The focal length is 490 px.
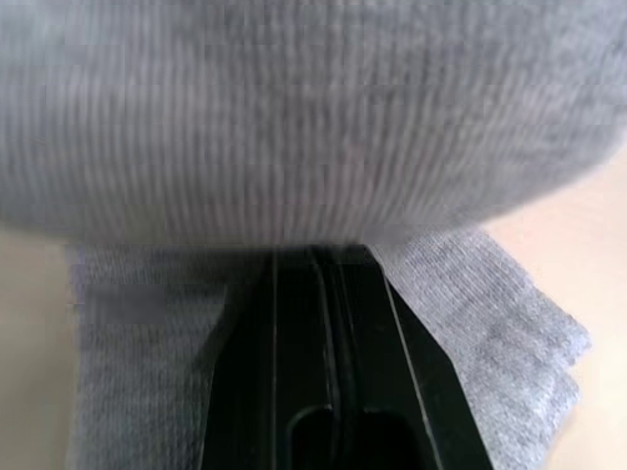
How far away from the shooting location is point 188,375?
0.077m

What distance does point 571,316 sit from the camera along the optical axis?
109 mm

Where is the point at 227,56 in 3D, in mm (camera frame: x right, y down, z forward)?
(-9, -19, 51)

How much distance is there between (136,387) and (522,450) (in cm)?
7.0

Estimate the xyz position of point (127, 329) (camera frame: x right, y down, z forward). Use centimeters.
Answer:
(-3.1, 1.6, 7.9)

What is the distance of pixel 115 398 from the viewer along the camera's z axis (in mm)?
73

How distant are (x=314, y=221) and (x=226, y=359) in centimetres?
2.1

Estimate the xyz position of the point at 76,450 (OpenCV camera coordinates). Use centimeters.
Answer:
(-3.5, 3.2, 7.0)

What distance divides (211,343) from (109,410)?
0.060 feet

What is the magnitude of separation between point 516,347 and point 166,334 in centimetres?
6.7

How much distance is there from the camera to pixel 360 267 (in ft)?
0.224

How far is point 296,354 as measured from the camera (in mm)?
60

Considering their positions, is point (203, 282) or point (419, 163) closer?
point (419, 163)

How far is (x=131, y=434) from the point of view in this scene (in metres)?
0.072

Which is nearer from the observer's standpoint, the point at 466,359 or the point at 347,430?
the point at 347,430

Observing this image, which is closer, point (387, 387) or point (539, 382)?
point (387, 387)

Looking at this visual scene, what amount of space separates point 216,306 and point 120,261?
1.8cm

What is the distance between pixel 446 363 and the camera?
62 millimetres

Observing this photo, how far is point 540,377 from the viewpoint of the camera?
0.318 feet

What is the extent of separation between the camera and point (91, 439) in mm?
70

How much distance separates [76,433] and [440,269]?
71 millimetres
